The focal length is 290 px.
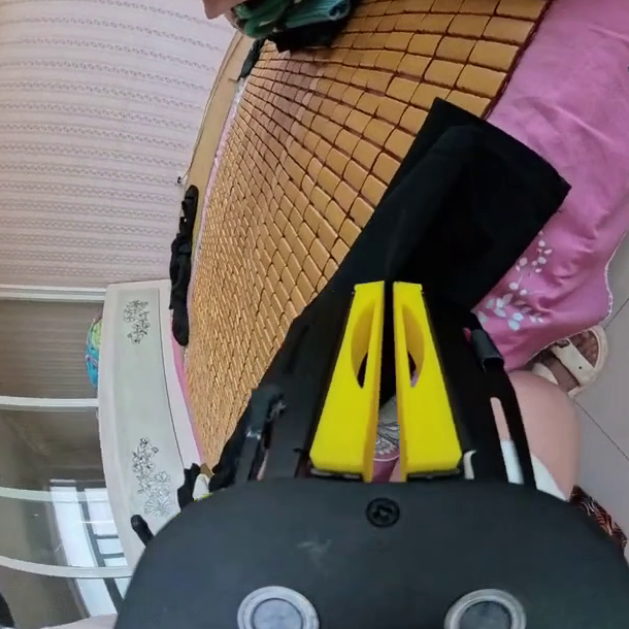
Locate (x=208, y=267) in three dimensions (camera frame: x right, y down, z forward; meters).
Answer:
(-0.292, -0.121, 0.767)

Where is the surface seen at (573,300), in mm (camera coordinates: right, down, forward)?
(176, -5, 143)

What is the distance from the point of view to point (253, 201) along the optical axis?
1.500ft

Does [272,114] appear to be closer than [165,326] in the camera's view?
Yes

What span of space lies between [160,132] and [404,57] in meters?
1.611

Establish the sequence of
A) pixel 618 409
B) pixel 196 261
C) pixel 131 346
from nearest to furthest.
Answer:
1. pixel 618 409
2. pixel 196 261
3. pixel 131 346

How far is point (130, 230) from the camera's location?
1.611 meters

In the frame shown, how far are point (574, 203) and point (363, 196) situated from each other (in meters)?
0.157

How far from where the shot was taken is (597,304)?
0.581 feet

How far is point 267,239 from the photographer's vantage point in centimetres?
38.8

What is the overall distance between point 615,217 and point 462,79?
0.132m

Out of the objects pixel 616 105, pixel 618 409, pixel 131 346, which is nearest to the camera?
pixel 616 105

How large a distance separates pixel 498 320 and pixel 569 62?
15.6cm

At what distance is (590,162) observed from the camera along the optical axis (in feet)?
0.280

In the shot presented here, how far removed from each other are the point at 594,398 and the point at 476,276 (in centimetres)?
49.4

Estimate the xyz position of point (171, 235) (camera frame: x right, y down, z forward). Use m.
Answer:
(-0.971, -0.491, 1.792)

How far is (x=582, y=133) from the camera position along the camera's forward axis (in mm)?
81

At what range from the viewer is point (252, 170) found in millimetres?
473

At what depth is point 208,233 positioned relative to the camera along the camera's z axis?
2.547 ft

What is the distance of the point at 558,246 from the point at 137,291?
7.173ft

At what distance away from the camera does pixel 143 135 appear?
123.2 cm

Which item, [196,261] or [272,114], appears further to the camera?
[196,261]

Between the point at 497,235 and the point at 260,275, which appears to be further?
the point at 260,275
